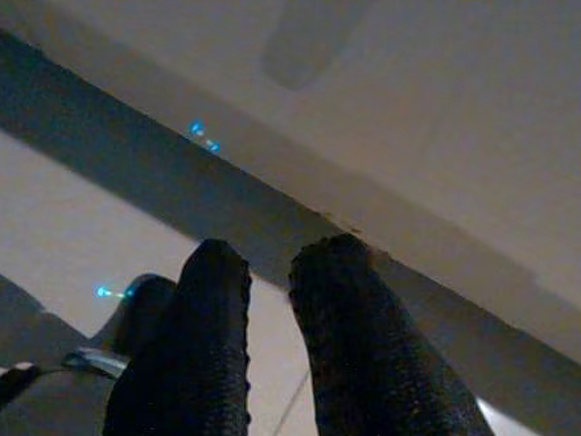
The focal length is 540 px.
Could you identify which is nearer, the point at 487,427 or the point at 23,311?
the point at 487,427

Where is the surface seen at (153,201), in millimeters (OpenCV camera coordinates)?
(-159, -20, 600)

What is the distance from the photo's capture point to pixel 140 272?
596mm

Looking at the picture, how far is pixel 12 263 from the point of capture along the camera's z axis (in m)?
0.574

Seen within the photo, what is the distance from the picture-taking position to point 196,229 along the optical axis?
606mm

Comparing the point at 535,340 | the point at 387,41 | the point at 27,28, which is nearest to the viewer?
the point at 387,41

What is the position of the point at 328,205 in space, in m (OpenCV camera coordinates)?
(0.038, -0.014, 0.566)

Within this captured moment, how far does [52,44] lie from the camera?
0.529 metres

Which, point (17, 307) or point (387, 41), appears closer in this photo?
point (387, 41)

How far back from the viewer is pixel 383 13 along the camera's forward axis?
0.211m

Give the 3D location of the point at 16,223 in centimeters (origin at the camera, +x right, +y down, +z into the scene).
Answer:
(-31.3, 0.6, 57.5)

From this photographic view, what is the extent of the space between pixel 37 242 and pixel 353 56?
467 millimetres

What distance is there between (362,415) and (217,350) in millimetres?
19

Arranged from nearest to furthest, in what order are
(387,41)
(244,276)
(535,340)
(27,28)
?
(244,276) → (387,41) → (27,28) → (535,340)

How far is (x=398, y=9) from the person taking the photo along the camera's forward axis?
0.672 ft

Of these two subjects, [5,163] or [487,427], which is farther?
[5,163]

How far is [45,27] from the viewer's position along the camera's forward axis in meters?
0.488

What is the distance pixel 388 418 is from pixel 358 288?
22 mm

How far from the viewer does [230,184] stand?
2.015ft

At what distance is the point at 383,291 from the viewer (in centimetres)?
8.1

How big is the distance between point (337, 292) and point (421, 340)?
0.048 ft

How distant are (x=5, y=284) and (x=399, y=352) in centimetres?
61.0

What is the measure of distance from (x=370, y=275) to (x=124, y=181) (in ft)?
1.820
